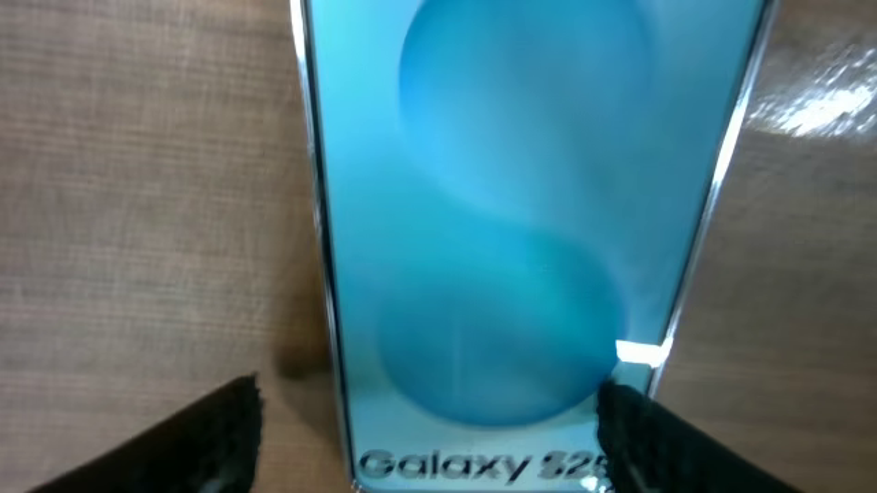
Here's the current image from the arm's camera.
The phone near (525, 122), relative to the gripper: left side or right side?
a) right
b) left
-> a
